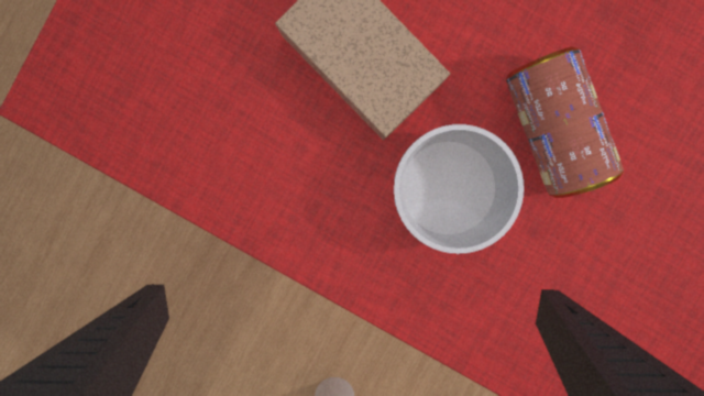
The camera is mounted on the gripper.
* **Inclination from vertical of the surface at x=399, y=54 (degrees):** 90
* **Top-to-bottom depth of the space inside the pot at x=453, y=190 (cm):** 5.3
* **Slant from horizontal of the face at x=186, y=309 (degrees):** 0
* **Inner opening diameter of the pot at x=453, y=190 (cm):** 10.3
